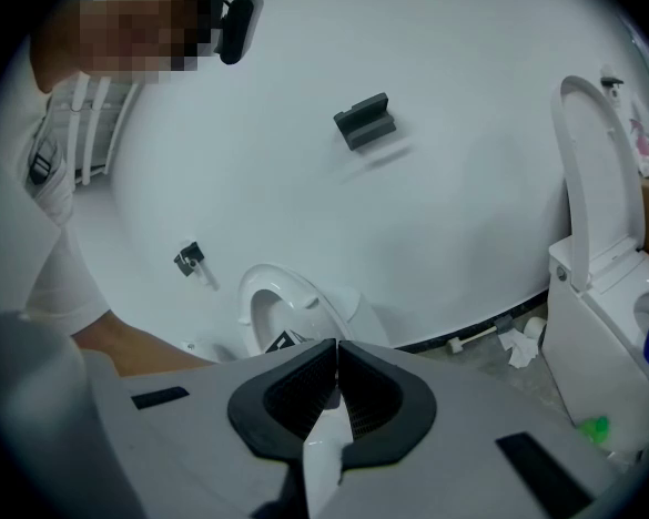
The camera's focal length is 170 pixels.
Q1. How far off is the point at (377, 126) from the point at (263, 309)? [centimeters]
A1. 61.9 cm

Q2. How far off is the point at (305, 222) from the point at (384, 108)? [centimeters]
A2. 48.1 cm

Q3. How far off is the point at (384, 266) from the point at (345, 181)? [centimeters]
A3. 35.2 cm

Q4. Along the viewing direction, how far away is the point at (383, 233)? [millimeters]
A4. 580 mm

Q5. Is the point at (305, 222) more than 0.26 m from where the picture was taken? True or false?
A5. true

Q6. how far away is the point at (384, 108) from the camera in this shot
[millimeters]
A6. 394 mm

